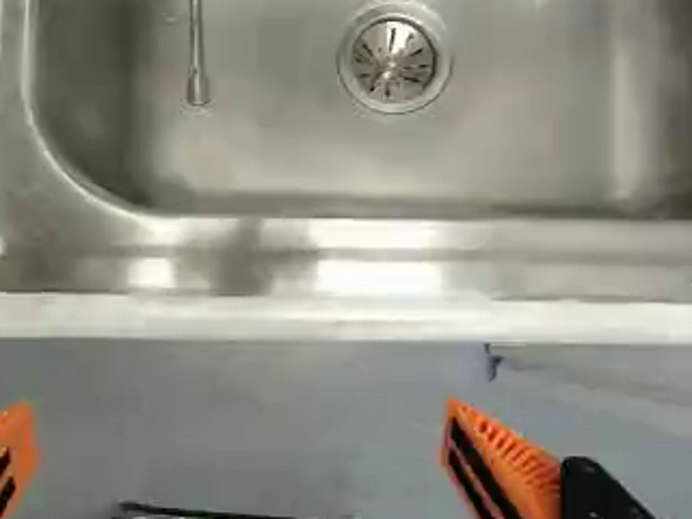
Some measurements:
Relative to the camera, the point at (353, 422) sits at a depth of 47 inches.
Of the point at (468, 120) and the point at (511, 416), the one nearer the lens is the point at (468, 120).
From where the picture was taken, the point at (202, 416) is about 44 inches away.
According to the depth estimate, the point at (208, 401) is 44 inches from the camera.
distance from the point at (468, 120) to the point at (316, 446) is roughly 33 inches
